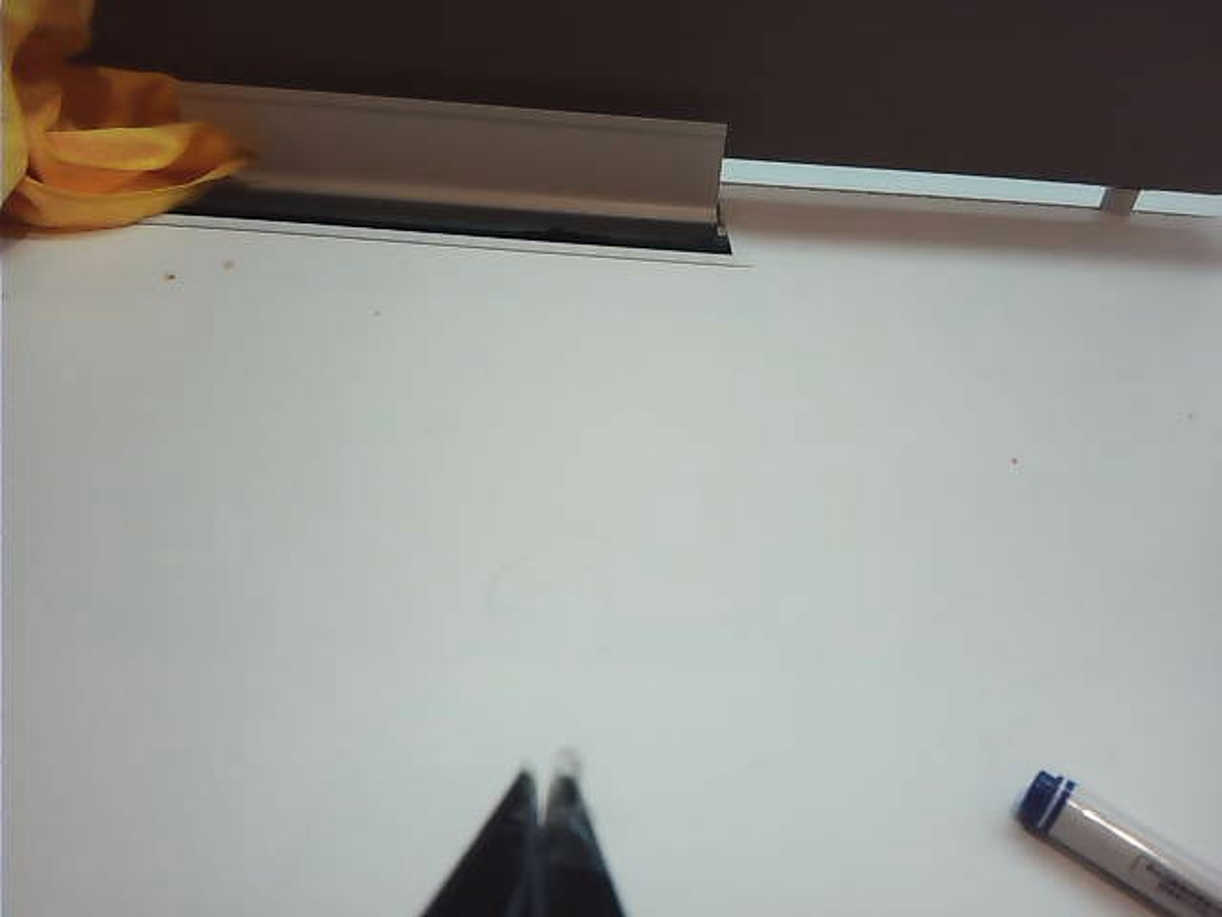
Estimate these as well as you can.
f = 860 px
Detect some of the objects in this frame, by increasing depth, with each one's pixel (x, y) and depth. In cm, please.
1. silver blue marker: [1054, 809], 23.0 cm
2. orange yellow cloth: [86, 146], 51.0 cm

